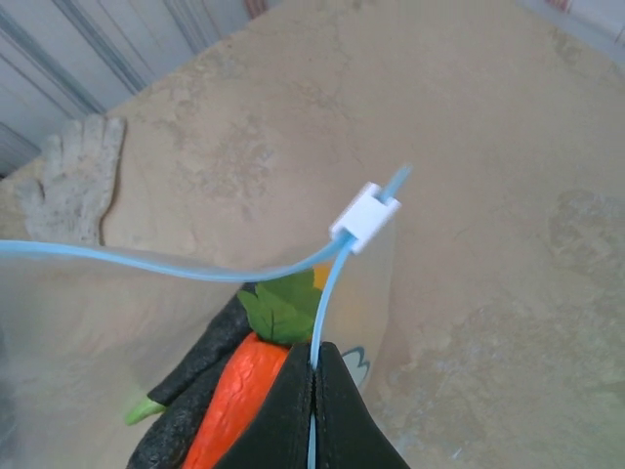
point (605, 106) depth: 38 cm
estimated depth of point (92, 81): 56 cm
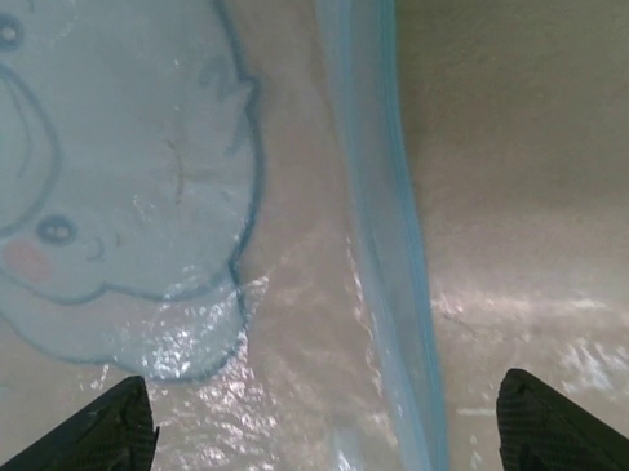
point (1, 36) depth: 13 cm
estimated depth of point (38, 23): 13 cm
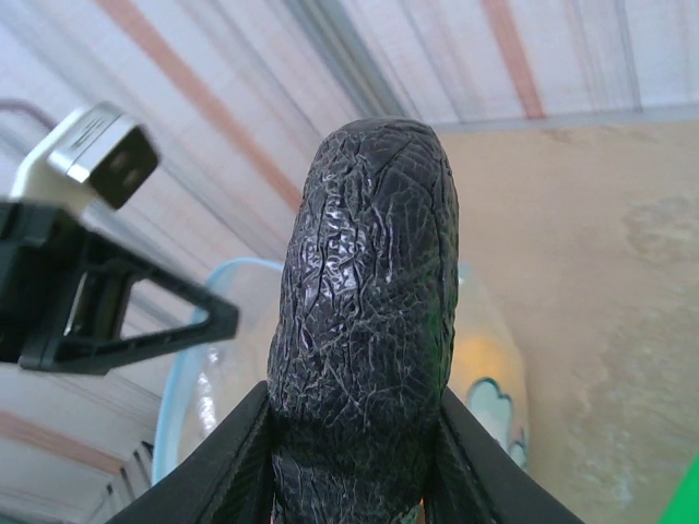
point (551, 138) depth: 58 cm
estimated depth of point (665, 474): 30 cm
